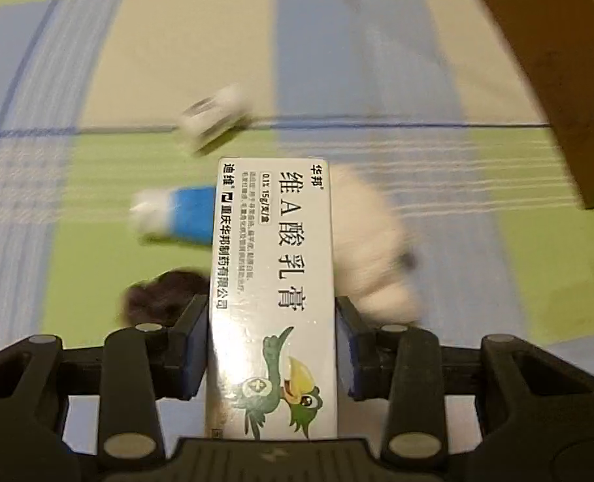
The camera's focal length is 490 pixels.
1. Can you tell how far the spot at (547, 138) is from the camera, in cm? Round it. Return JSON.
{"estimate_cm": 35}
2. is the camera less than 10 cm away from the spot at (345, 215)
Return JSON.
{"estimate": false}
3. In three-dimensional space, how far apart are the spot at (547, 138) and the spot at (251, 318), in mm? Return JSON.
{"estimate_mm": 319}
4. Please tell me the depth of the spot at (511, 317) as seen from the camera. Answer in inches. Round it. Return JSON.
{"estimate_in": 11}
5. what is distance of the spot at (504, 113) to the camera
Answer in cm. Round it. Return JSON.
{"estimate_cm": 36}
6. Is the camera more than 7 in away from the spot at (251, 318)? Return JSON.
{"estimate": false}
